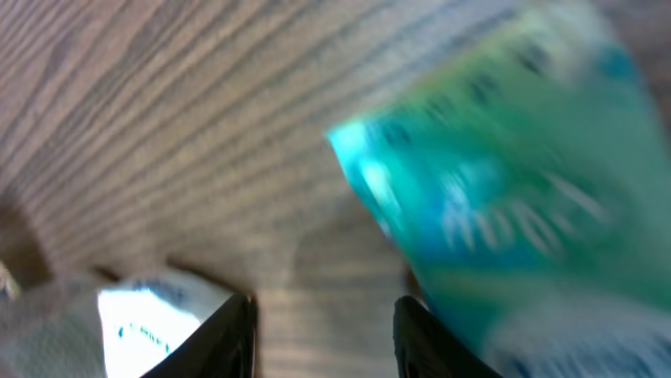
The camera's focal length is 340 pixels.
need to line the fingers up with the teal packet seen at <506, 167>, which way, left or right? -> right
